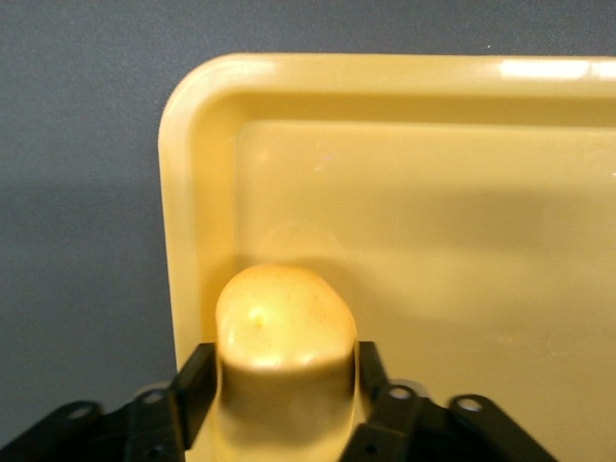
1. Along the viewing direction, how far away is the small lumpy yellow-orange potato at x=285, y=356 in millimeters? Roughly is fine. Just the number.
134
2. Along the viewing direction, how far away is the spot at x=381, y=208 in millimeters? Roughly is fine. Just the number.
178
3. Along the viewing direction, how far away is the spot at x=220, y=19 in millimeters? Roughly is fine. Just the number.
165
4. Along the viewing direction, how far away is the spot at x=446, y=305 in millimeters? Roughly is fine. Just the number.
188
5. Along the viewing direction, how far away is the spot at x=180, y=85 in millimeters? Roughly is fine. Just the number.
150
